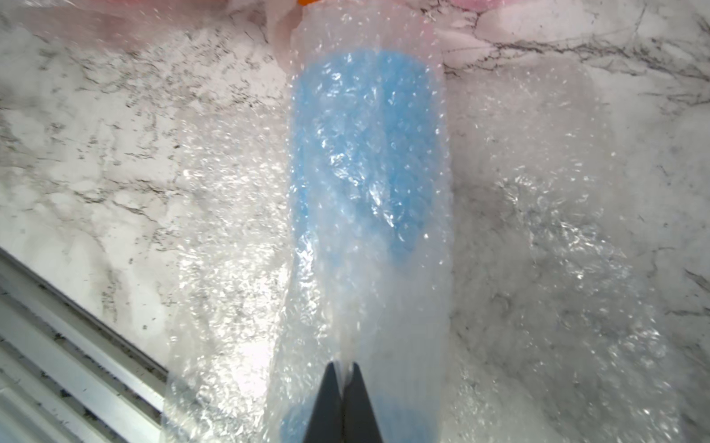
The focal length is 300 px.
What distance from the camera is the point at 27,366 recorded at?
0.777ft

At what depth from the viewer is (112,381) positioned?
0.225 metres

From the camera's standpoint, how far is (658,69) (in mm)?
210

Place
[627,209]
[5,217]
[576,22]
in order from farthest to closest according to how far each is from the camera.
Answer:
[5,217] > [576,22] > [627,209]

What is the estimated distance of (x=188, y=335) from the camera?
0.724ft

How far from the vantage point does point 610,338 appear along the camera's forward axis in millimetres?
192

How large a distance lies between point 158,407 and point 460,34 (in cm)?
34.4

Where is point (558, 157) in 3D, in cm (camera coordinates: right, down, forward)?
(13.8, -4.1, 20.9)

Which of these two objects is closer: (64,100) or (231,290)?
(231,290)

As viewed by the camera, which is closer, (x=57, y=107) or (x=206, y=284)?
(x=206, y=284)

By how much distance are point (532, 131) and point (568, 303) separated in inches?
4.28

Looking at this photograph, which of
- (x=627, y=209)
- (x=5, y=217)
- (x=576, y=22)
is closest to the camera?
(x=627, y=209)

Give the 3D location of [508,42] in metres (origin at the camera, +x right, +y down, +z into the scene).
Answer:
(0.113, -0.125, 0.224)

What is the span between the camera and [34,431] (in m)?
0.226

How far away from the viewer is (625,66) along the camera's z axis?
21.3 cm

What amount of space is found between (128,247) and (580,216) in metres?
0.335

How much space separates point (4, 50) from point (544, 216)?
51.5 centimetres

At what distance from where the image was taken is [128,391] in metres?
0.222

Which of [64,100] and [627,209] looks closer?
[627,209]

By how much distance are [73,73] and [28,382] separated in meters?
0.255

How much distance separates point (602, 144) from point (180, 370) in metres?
0.331

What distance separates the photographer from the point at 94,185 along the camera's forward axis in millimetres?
251

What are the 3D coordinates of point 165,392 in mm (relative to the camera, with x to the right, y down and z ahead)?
(-139, 117, 218)
